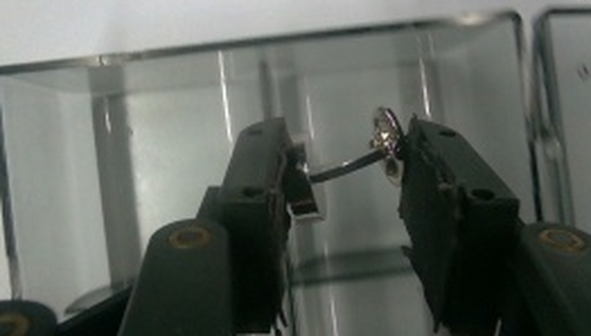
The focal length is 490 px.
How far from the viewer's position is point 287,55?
12.6 centimetres

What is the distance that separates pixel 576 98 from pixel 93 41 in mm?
156

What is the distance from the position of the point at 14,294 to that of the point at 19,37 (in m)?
0.085

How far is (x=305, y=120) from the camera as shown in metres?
0.153

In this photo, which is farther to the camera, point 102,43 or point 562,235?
point 102,43

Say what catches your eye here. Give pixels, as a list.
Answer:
- small metal ring (359,161)

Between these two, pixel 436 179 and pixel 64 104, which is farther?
pixel 64 104

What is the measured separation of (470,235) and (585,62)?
118 millimetres

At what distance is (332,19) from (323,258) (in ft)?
0.249

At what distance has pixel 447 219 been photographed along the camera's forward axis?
76 millimetres

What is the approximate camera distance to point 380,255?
15.7 cm

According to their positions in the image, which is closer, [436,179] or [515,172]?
[436,179]

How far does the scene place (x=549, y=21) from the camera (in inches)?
5.88

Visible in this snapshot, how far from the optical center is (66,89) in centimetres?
13.9

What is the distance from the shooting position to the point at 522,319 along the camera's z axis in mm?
71

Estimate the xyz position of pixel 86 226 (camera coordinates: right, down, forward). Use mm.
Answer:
(-65, 18, 154)

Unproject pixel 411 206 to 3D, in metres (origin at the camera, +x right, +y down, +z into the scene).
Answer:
(0.022, 0.007, 0.095)

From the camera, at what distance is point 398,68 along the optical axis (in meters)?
0.152
